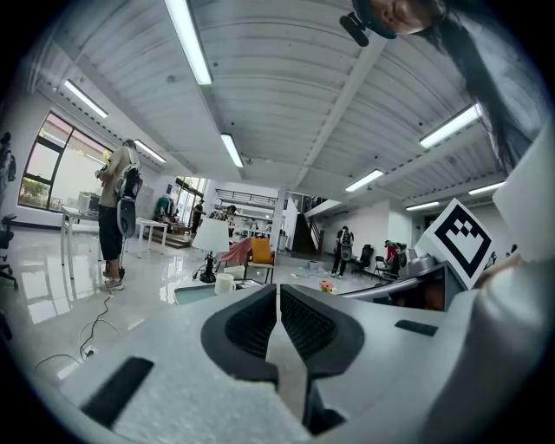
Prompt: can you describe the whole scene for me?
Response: it's a large room with a shiny pale floor, a white ribbed ceiling and long strip lights. several people are around the room, some wearing backpacks, with tables and chairs here and there. a gripper with black fingers fills the front, and a black and white square marker is on the right.

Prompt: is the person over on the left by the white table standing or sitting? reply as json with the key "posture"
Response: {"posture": "standing"}

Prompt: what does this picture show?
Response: a fisheye view past a gripper's black fingers into a bright indoor workspace with a mug, a lamp, chairs and several people.

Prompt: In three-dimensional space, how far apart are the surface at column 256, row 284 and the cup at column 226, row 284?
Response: About 0.3 m

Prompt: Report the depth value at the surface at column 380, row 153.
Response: About 2.1 m

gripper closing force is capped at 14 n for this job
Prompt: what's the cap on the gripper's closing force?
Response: 14 n

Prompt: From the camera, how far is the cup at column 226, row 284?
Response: About 0.5 m

